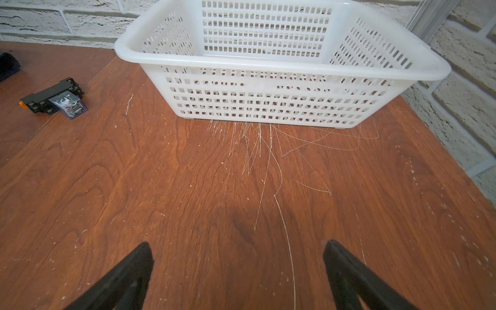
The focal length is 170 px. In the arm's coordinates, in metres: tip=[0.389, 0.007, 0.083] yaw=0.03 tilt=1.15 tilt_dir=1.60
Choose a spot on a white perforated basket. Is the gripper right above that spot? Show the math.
White perforated basket: at (321, 76)
Going straight down, the gripper lands at: (235, 271)
Gap right in the picture ≈ 0.088 m
Gap up in the picture ≈ 0.149 m
Picture right, in the arm's axes = (cos(yaw), sin(yaw)) = (cos(0.03), sin(0.03)) = (1.000, 0.030)
Picture up, in the arm's axes = (-sin(yaw), cos(yaw)) = (-0.030, 1.000)
Move = gap right * picture right + gap up * picture up = 0.088 * (1.000, 0.030) + 0.149 * (-0.030, 1.000) = (0.084, 0.152) m
New position = tip + move = (0.389, 0.007) + (0.084, 0.152) = (0.473, 0.159) m
Length of the move = sqrt(0.084^2 + 0.152^2) = 0.174 m
Lined up (within 0.02 m)? 0.174 >= 0.02, so no
